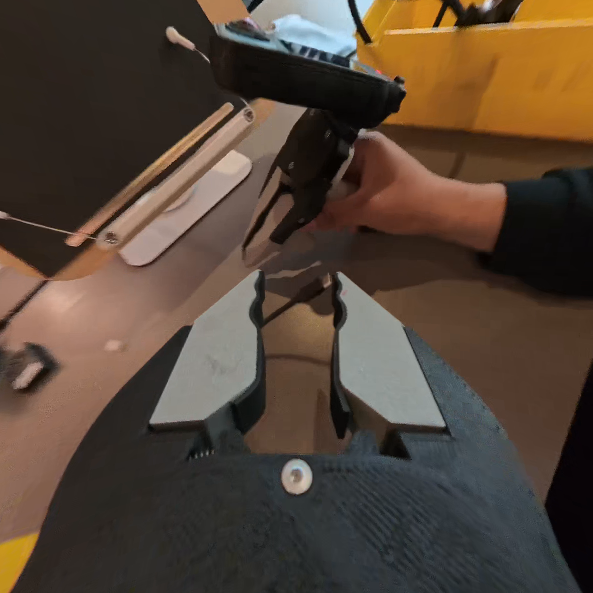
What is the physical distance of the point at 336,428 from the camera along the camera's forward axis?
19.4 centimetres

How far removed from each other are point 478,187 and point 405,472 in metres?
0.235

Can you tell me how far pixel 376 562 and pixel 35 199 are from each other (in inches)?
12.88

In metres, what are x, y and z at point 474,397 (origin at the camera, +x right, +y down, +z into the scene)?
(0.048, 0.027, 0.068)

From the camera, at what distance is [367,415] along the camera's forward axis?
2.59 inches

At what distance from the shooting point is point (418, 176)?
0.679 ft

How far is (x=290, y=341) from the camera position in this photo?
260 mm

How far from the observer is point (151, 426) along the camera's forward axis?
63mm

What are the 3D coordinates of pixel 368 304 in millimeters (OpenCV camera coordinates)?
(30, 3, 105)

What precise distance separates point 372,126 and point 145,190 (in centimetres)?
22.2

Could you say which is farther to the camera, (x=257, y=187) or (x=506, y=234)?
(x=257, y=187)

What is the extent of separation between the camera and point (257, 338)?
0.090 metres

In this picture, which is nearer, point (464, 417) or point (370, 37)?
point (464, 417)

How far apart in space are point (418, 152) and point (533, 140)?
0.119 meters

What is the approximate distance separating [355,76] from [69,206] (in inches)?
10.28

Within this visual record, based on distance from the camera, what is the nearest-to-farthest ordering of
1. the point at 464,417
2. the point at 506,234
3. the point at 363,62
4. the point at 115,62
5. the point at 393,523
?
the point at 393,523, the point at 464,417, the point at 506,234, the point at 115,62, the point at 363,62

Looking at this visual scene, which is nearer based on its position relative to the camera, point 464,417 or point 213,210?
point 464,417

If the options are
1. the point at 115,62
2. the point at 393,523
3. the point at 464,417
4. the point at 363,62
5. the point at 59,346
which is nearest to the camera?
the point at 393,523

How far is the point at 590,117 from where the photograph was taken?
24.7cm

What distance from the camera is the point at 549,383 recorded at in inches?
7.71

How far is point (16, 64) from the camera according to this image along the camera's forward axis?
205mm

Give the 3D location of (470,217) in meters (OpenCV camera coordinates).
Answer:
(0.141, -0.064, 0.206)

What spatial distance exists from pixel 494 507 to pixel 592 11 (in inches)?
21.84
